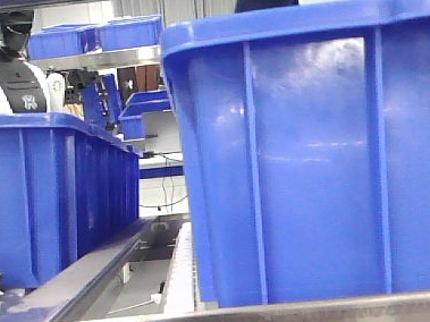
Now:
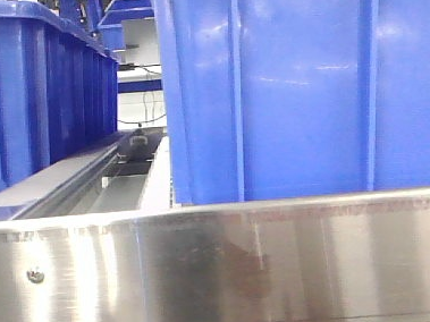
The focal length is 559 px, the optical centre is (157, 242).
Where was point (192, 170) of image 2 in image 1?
[217, 271]
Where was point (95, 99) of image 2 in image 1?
[119, 192]
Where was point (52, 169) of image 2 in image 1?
[80, 264]
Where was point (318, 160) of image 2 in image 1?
[337, 261]
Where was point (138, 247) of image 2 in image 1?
out of view
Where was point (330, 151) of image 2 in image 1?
[349, 253]
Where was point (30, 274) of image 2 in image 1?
out of view
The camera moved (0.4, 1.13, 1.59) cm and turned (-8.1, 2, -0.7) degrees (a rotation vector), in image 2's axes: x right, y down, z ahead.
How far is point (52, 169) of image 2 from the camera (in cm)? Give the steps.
Match in image 1: (80, 264)
Lens distortion: small
With the camera's turn undone = (80, 264) rotated by (8.1, -2, 0.7) degrees = (60, 184)
Disparity in y = 184 − 169 = 15 px
Pixels from centre = 184 − 242 = -58 px
Depth = (focal length × move down − pixels from centre × move ahead) / disparity = (559 × 1.13 − (-58) × 1.59) / 15 = (631.67 − (-92.22)) / 15 = 723.89 / 15 = 48.3 cm
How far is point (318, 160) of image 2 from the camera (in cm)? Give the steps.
Match in image 1: (337, 261)
Lens distortion: small
With the camera's turn undone = (337, 261) rotated by (8.1, -2, 0.7) degrees = (317, 184)
Disparity in y = 184 − 160 = 24 px
Pixels from centre = 184 − 242 = -58 px
Depth = (focal length × move down − pixels from centre × move ahead) / disparity = (559 × 1.13 − (-58) × 1.59) / 24 = (631.67 − (-92.22)) / 24 = 723.89 / 24 = 30.2 cm
